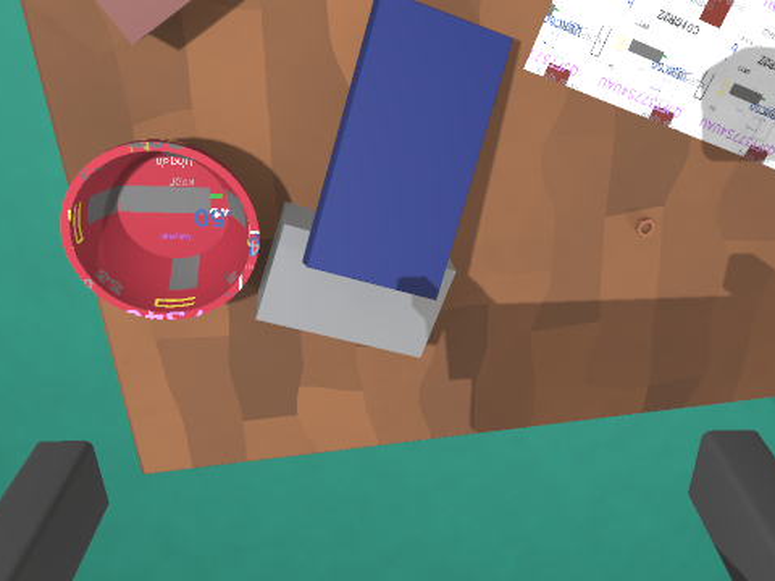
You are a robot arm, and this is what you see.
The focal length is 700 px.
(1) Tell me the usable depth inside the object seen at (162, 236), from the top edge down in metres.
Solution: Approximately 0.037 m
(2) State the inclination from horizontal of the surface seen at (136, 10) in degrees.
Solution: Approximately 0°
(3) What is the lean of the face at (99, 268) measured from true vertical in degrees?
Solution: Approximately 11°
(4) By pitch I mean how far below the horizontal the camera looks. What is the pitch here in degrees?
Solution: Approximately 63°
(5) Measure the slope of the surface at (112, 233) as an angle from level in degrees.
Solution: Approximately 62°
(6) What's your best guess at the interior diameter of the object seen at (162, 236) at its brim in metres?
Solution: Approximately 0.079 m
